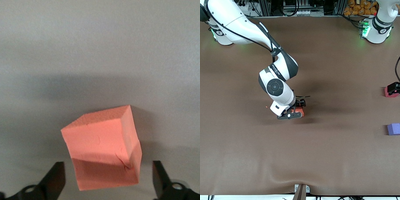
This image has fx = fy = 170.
Could you estimate how far the orange block at pixel [103, 148] is from the fingertips of the gripper (metres)? Roughly is fine.

The Euclidean distance from the gripper fingertips to the orange block at pixel [103, 148] is 0.03 m.

